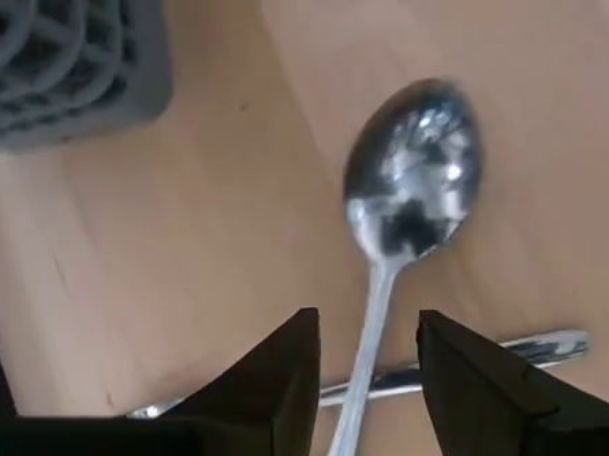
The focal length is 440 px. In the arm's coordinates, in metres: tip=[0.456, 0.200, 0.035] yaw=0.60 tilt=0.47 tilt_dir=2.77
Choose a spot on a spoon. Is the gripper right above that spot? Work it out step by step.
Spoon: pixel (411, 172)
Spot straight below the gripper: (395, 313)
Error right in the picture ≈ 0.007 m
Error up in the picture ≈ 0.042 m
Picture right, in the arm's axes = (cos(yaw), sin(yaw)) = (cos(0.60), sin(0.60)) = (0.825, 0.565)
Picture up, in the arm's axes = (-sin(yaw), cos(yaw)) = (-0.565, 0.825)
Move = error right × picture right + error up × picture up = 0.007 × (0.825, 0.565) + 0.042 × (-0.565, 0.825) = (-0.018, 0.039) m
New position = tip + move = (0.456, 0.200) + (-0.018, 0.039) = (0.438, 0.239) m
Distance to move = √((-0.018)² + 0.039²) = 0.043 m
Lined up (within 0.02 m)? 0.043 ≥ 0.02, so no
